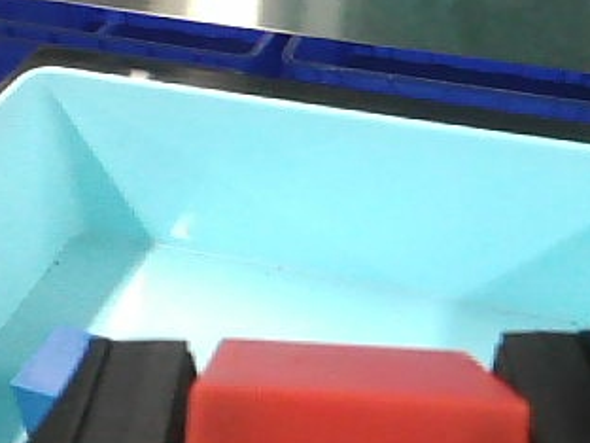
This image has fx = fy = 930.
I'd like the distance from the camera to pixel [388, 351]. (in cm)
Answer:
11.1
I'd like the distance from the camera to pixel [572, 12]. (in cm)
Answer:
53.0
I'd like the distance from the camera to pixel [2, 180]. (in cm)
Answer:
44.3
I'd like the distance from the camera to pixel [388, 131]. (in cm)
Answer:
42.2
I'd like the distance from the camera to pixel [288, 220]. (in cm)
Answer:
47.3
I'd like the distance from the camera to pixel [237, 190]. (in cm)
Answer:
47.0
